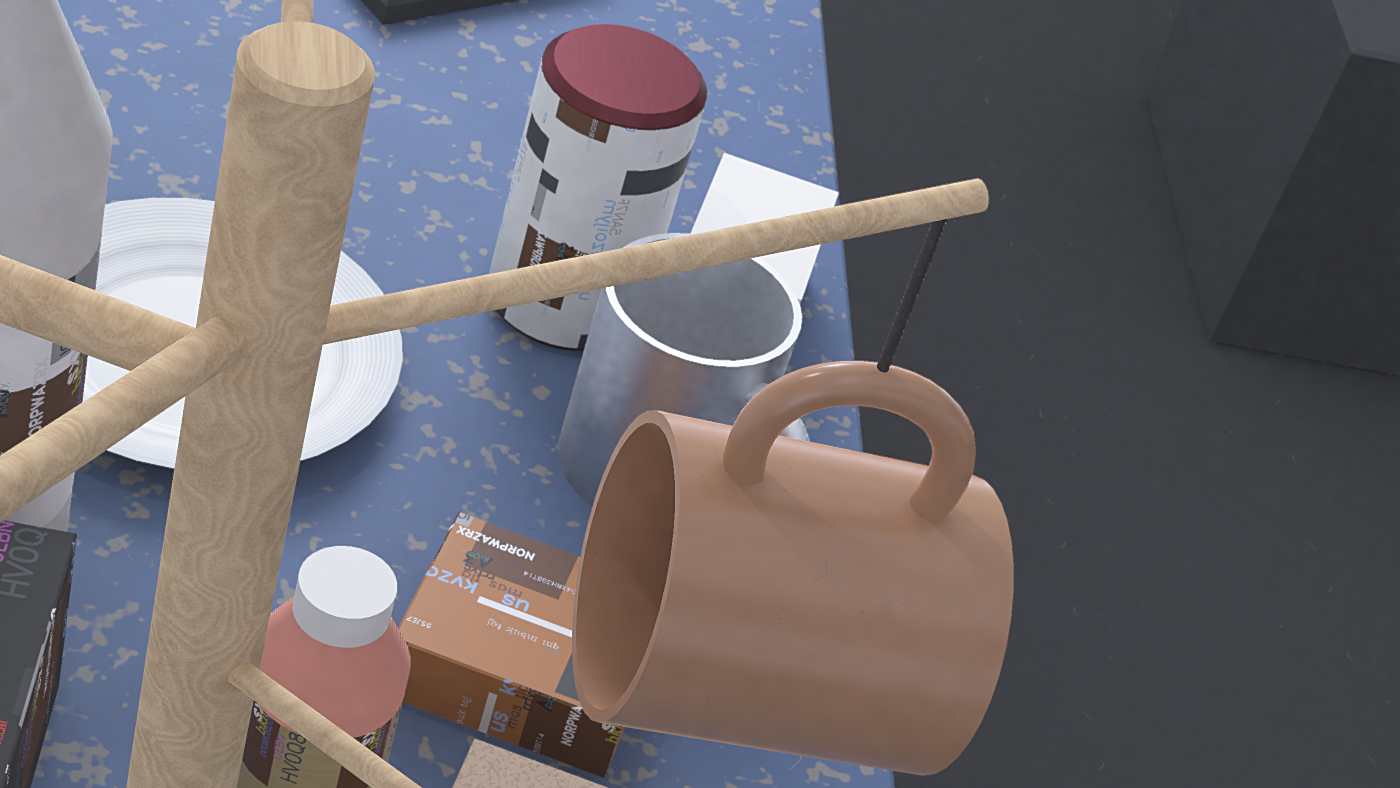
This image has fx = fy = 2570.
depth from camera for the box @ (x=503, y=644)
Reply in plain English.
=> 0.88 meters or so.
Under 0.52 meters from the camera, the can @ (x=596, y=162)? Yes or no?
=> no
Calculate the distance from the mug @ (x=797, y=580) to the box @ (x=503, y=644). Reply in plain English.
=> Around 0.32 meters, point to point.
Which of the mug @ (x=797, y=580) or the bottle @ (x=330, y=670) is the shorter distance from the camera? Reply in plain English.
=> I'd say the mug.
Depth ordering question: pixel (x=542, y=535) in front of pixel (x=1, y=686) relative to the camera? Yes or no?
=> no
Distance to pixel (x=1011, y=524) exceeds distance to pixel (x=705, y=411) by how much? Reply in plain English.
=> by 1.31 meters
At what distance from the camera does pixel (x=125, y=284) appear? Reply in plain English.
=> The camera is 1.01 meters from pixel (x=125, y=284).
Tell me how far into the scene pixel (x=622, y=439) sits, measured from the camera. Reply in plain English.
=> About 0.62 meters.
